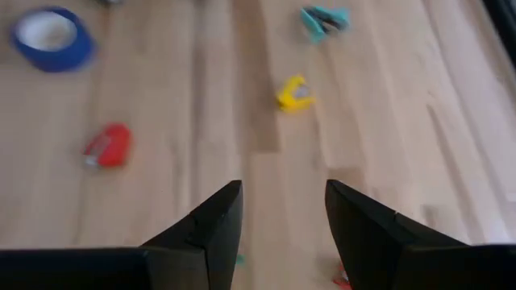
Query: To approach the yellow stapler seen at (293, 93) from the side away from the blue tape seen at (49, 35), do I come in from the right or left, in the camera view?
1: left
2: right
Result: 2: right
Query: Shifting the blue tape seen at (49, 35) which way, right or left in the camera view, would widen the horizontal gap between it and the yellow stapler seen at (293, 93)?
1: right
2: left
Result: 2: left
